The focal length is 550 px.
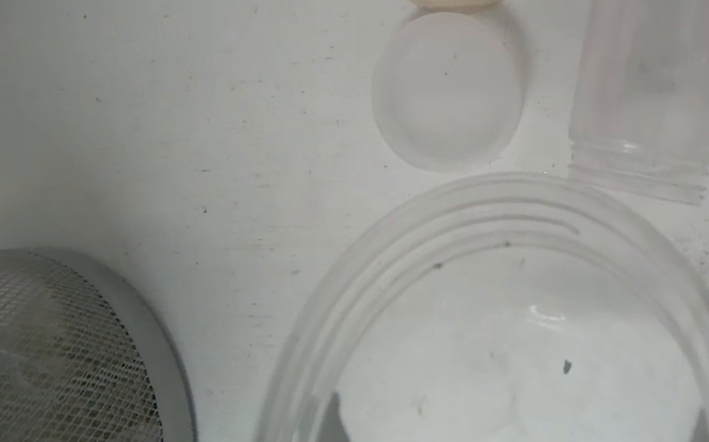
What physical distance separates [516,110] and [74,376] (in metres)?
0.205

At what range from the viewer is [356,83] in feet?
0.881

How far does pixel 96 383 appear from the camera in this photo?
0.278 metres

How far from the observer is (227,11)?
297 millimetres

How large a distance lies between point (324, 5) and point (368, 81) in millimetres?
43

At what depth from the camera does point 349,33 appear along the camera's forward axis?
26.8 cm

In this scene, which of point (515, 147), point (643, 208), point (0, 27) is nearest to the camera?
point (643, 208)

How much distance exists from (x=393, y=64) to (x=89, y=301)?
169 millimetres

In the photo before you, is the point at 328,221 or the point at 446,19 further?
the point at 328,221

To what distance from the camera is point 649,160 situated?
20.8cm

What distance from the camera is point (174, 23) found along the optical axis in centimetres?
31.1

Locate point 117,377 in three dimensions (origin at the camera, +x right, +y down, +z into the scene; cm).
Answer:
(-9.3, 5.8, 28.6)

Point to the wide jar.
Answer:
(498, 282)

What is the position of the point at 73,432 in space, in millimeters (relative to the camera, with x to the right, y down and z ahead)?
(-99, 71, 265)

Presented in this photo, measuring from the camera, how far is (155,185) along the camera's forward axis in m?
0.318

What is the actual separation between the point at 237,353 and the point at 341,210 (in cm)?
8.1

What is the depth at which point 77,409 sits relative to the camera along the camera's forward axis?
0.269 metres

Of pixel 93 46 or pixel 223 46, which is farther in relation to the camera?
pixel 93 46
